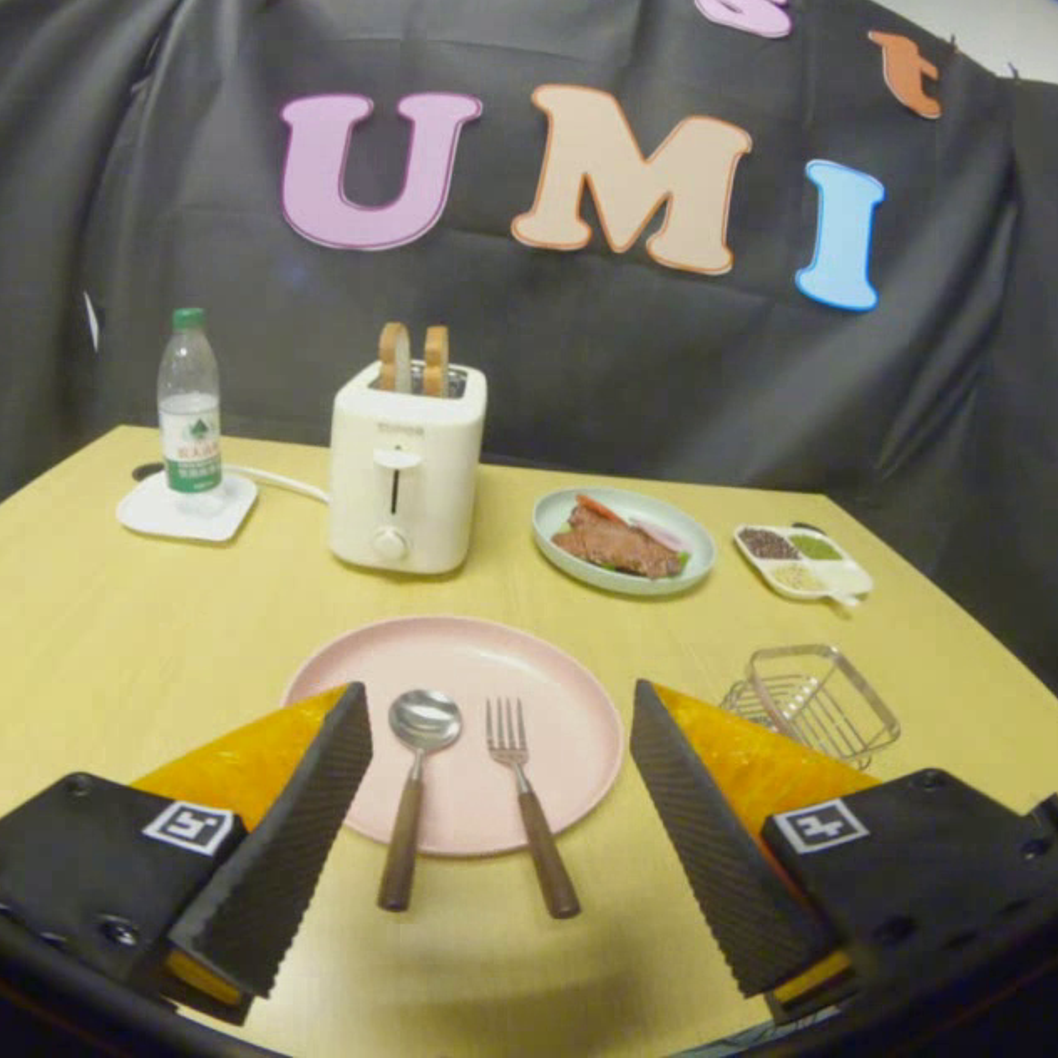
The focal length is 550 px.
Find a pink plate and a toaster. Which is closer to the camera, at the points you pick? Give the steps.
Pink plate: at (466, 658), depth ≈ 36.4 cm
Toaster: at (407, 436), depth ≈ 40.7 cm
Compare the depths: 36.4 < 40.7
Closer to the camera: pink plate
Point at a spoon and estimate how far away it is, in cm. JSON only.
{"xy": [421, 712], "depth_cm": 30.8}
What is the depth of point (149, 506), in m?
0.453
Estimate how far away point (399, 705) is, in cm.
30.8
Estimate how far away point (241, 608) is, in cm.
37.4
